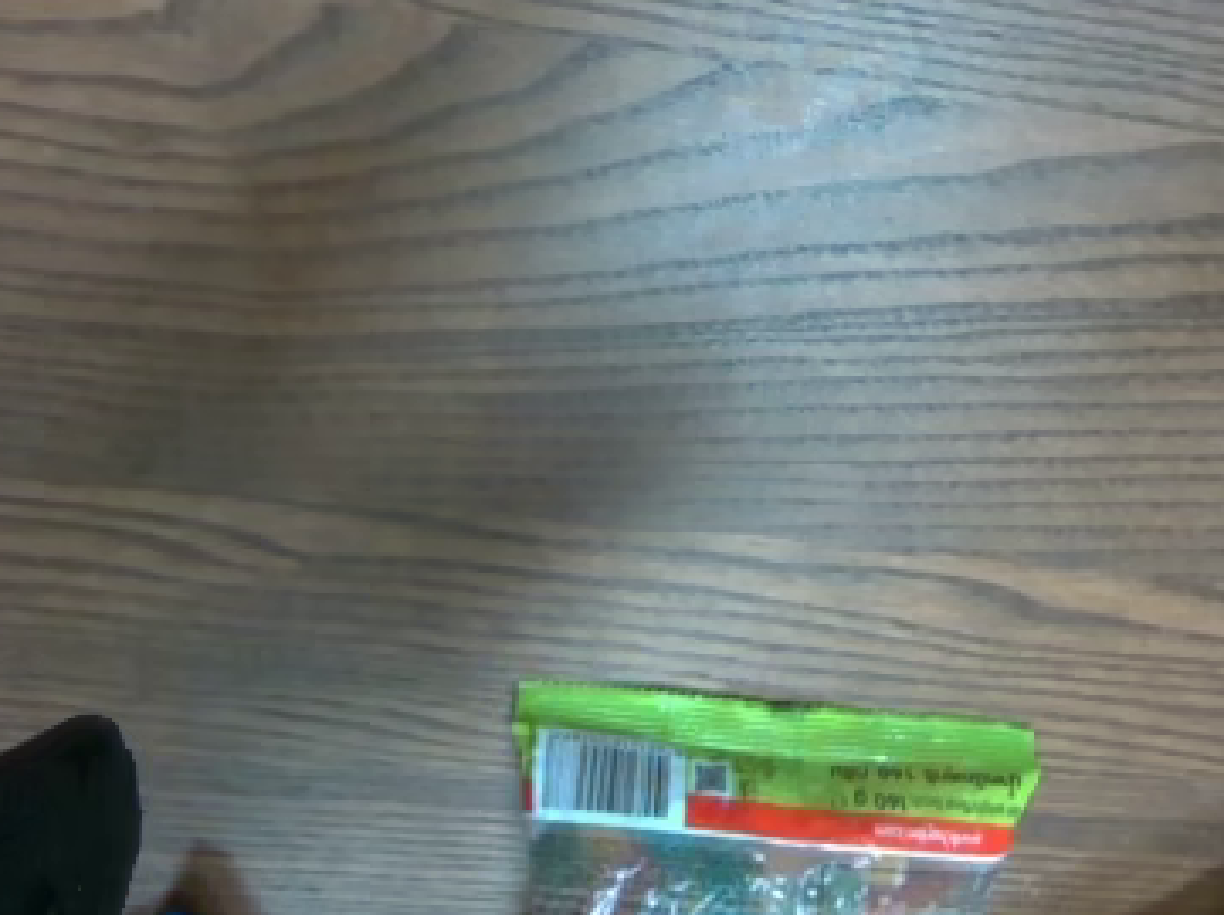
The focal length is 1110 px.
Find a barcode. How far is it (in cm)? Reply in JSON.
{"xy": [608, 777], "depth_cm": 27.5}
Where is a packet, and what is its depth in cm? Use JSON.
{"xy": [767, 835], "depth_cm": 27.4}
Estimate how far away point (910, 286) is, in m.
0.28
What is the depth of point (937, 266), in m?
0.28
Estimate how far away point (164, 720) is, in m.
0.28
